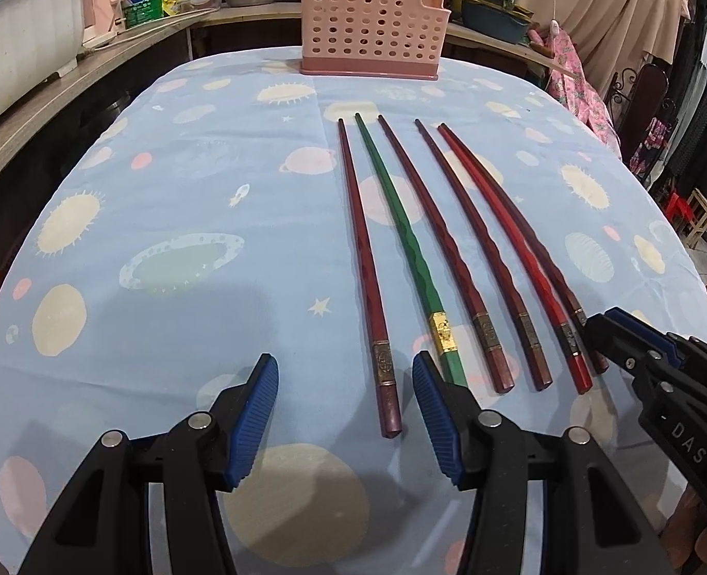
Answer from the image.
**Question:** Report the depth value at the surface at 238,94. I need it in metres. A rough figure will do. Answer in JSON.
**Answer:** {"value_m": 0.28}

**Question:** Calculate the distance from the surface at 359,23 to the surface at 238,94. I need it in metres. A rough figure will do. Answer in JSON.
**Answer:** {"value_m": 0.17}

**Question:** Farther one, the surface at 238,75 or the surface at 531,512? Answer in JSON.
**Answer:** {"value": "surface at 238,75"}

**Question:** does the surface at 444,426 exceed 0.04 m in distance from the camera
Answer in JSON.
**Answer:** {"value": true}

**Question:** Of the surface at 199,254 and the surface at 359,23, is the latter farther from the camera? Answer in JSON.
**Answer:** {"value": true}

**Question:** Distance from the surface at 531,512 to the surface at 238,75 in metres? A rough figure will do. Answer in JSON.
**Answer:** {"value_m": 0.48}

**Question:** Distance, the surface at 199,254 to the surface at 505,212 in metres? A rough figure will do. Answer in JSON.
**Answer:** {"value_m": 0.19}

